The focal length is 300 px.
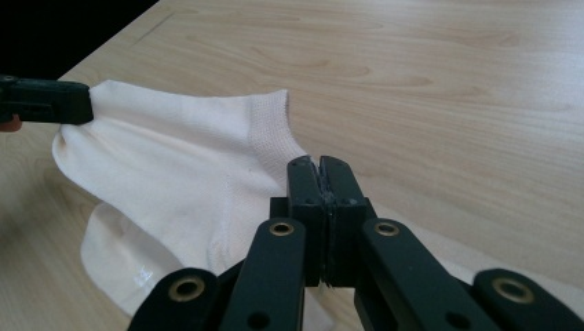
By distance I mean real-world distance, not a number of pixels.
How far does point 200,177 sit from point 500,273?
0.139m

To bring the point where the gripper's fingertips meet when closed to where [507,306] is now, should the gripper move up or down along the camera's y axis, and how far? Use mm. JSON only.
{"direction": "down", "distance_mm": 17}

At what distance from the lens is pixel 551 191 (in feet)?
0.517

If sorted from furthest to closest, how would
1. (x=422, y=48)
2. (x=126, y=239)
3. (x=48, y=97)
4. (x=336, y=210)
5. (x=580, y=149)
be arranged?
(x=422, y=48)
(x=126, y=239)
(x=48, y=97)
(x=580, y=149)
(x=336, y=210)

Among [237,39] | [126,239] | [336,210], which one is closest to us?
[336,210]

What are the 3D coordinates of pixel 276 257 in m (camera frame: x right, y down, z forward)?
(-0.003, 0.019, 0.062)

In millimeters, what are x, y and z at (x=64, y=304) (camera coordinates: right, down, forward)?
(-156, 95, 204)

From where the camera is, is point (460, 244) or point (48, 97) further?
point (48, 97)

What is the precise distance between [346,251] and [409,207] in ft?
0.366

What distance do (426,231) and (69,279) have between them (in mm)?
244

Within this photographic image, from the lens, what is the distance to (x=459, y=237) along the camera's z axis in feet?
0.515

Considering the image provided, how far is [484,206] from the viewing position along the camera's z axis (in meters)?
0.163

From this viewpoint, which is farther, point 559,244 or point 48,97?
point 48,97

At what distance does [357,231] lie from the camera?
75 millimetres

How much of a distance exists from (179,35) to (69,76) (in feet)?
0.577

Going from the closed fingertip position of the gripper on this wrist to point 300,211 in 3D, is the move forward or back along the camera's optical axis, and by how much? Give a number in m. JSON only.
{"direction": "back", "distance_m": 0.036}

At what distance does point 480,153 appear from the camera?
181 millimetres

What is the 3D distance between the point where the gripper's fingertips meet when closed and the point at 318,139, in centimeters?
11.4

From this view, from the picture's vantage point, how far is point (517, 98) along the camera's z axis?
19.6 centimetres

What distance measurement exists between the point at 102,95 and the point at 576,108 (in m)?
0.297

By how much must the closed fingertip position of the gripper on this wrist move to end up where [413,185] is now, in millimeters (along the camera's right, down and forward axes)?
(65, 6, 69)

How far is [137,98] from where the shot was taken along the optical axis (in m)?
0.185

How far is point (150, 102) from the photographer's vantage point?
181 millimetres

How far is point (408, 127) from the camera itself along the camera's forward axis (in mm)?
207

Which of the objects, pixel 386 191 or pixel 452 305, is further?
pixel 386 191

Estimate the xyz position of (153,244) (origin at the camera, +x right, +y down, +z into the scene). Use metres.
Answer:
(-0.097, 0.056, 0.210)

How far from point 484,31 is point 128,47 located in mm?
430
